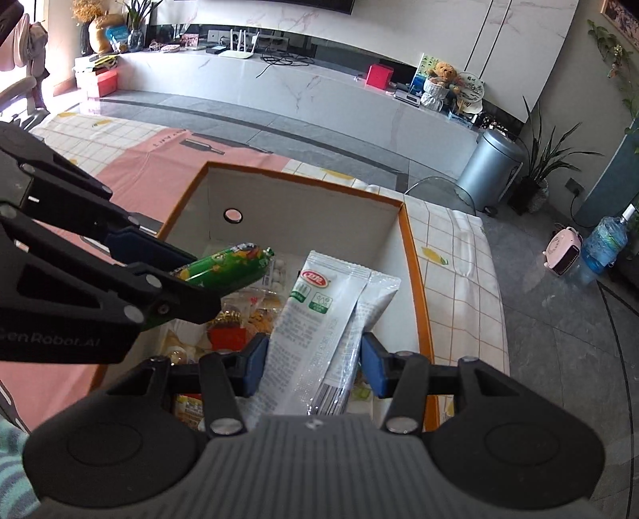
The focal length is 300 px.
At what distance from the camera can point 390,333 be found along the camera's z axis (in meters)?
0.270

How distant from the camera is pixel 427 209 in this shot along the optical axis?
19.83 inches

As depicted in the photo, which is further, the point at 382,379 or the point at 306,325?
the point at 306,325

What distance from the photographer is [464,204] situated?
1399 mm

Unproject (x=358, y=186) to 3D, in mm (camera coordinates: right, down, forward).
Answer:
(73, -142, 499)

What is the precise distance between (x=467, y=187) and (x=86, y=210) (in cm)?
162.5

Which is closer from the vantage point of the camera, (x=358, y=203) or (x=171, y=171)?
(x=358, y=203)

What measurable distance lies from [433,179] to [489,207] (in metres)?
0.343

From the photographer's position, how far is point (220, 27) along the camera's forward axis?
1.415m

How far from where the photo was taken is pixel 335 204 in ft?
1.010

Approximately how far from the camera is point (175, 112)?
55.76 inches

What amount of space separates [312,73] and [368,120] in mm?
402

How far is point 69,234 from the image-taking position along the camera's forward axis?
0.302 meters

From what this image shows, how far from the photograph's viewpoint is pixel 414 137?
1.456 meters

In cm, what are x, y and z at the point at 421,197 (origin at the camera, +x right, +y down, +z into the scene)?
(49.9, -33.6, 132.5)

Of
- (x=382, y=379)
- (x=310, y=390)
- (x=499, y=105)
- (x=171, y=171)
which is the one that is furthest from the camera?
(x=499, y=105)

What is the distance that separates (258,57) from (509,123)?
1.557 m
